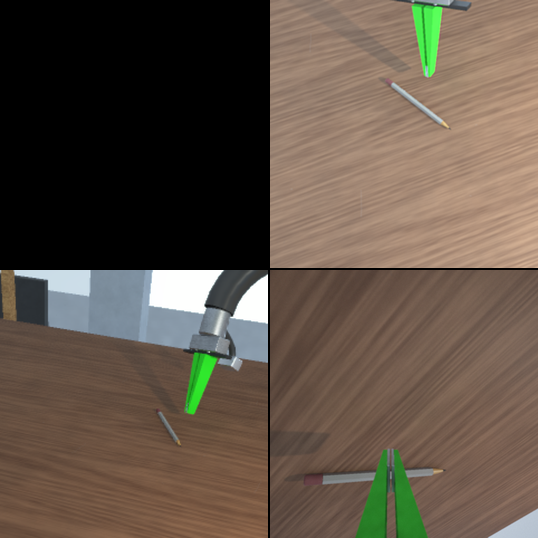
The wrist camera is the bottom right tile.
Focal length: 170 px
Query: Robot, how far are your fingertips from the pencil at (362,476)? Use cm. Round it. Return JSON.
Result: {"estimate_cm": 5}
